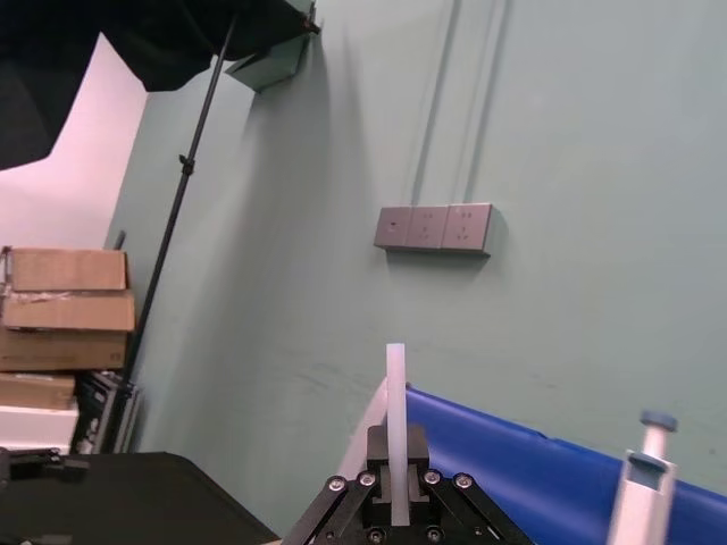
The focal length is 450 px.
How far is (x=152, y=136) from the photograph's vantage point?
2171 mm

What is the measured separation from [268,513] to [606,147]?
1.032 metres

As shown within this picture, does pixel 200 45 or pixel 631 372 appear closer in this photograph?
pixel 631 372

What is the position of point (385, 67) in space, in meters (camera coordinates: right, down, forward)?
(0.043, -0.525, 1.101)

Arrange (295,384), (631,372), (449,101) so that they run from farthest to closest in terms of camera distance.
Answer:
1. (295,384)
2. (449,101)
3. (631,372)

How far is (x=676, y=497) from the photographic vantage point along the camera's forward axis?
0.255m

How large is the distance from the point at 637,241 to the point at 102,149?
8.004ft

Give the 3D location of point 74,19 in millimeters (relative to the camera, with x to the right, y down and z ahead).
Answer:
(-721, -639, 1089)

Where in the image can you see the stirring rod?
(395,397)

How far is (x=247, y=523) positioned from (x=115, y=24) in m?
1.145

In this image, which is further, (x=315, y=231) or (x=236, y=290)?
(x=236, y=290)

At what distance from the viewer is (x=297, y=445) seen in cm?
102.6

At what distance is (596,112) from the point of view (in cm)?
72.6

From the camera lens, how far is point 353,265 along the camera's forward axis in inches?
40.47

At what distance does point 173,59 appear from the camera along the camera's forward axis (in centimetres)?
113.1

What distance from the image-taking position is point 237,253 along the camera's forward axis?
1379 mm

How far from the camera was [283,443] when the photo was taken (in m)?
1.060

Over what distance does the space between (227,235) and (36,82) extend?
2.004 feet
